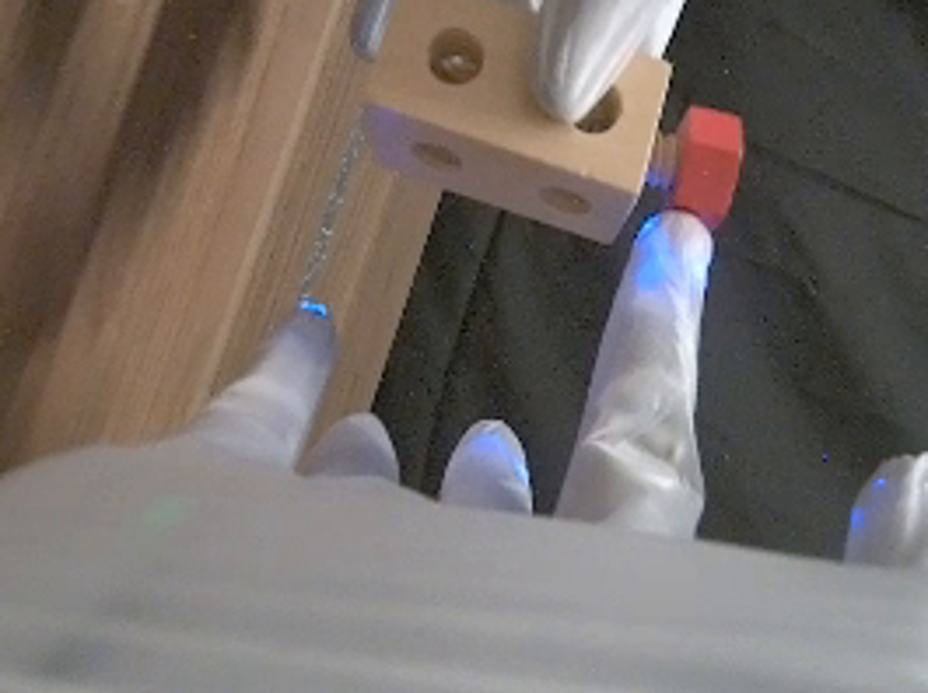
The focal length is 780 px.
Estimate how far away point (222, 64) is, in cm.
25.6
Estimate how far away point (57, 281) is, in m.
0.209
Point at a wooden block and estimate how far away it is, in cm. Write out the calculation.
Pixel: (464, 131)
Edges: (375, 61), (650, 156)
Span in the image = √((650 − 375)² + (156 − 61)²) = 291 px
Actual span ≈ 5.8 cm
Distance = focal length × actual span / span in the image = 780 × 5.8 / 291 = 15.5 cm
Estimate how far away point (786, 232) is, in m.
0.687
